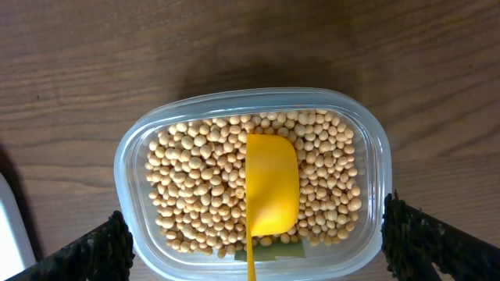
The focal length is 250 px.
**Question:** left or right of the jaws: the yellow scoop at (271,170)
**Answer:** Right

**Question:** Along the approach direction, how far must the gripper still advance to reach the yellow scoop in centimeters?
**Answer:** Approximately 5.7 cm

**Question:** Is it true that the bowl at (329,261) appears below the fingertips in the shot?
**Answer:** Yes

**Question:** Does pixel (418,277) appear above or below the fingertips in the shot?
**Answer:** Below

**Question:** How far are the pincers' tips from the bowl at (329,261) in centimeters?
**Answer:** Approximately 9.6 cm

